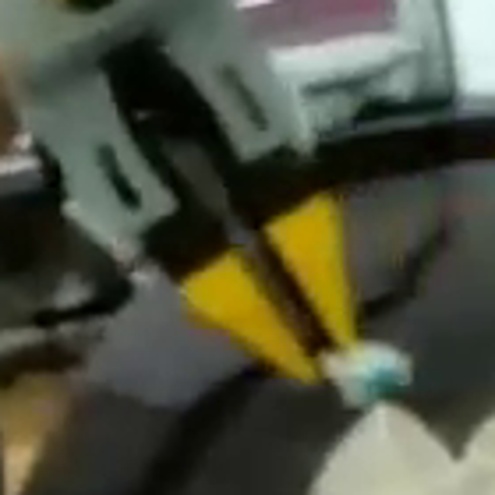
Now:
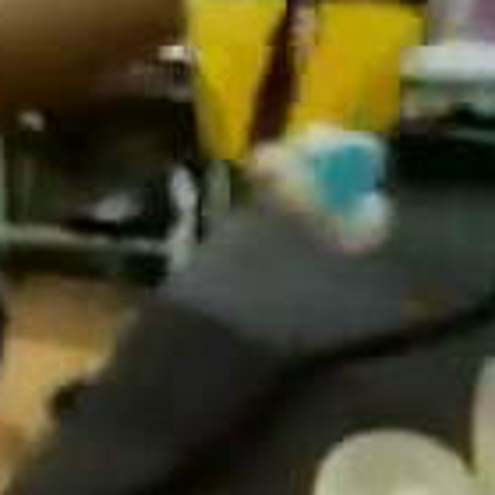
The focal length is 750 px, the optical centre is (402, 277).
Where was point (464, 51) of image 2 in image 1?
[344, 50]
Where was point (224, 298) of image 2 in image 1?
[153, 342]
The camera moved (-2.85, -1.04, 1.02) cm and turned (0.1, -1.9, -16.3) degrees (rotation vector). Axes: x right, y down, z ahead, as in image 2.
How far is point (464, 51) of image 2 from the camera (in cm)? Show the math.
In image 1: (344, 50)
Lens distortion: too large to triangulate
Depth: about 73.9 cm
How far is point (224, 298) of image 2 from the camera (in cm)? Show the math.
In image 1: (153, 342)
Lens distortion: too large to triangulate
Depth: about 32.0 cm
